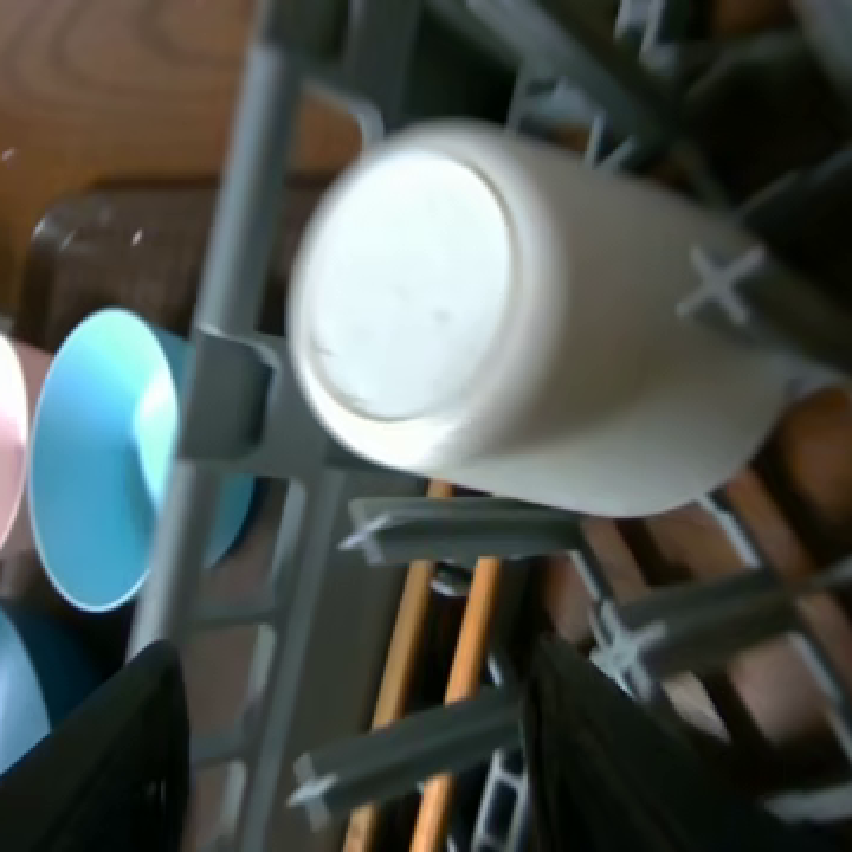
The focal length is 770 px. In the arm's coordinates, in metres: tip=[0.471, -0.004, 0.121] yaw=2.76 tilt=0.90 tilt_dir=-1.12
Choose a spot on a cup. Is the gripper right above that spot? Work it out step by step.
Cup: pixel (507, 370)
Going straight down, the gripper lands at: (606, 639)
Offset right in the picture ≈ 0.009 m, ignoring height (the point only appears left of the landing spot because of the viewpoint)
Offset up in the picture ≈ 0.046 m
Picture right, in the arm's axes = (cos(yaw), sin(yaw)) = (cos(2.76), sin(2.76)) = (-0.928, 0.372)
Picture up, in the arm's axes = (-sin(yaw), cos(yaw)) = (-0.372, -0.928)
Move = offset right * picture right + offset up * picture up = 0.009 * (-0.928, 0.372) + 0.046 * (-0.372, -0.928) = (-0.025, -0.039) m
New position = tip + move = (0.471, -0.004) + (-0.025, -0.039) = (0.446, -0.043) m
Distance to move = sqrt((-0.025)^2 + (-0.039)^2) = 0.046 m
Lined up (within 0.02 m)? 0.046 >= 0.02, so no
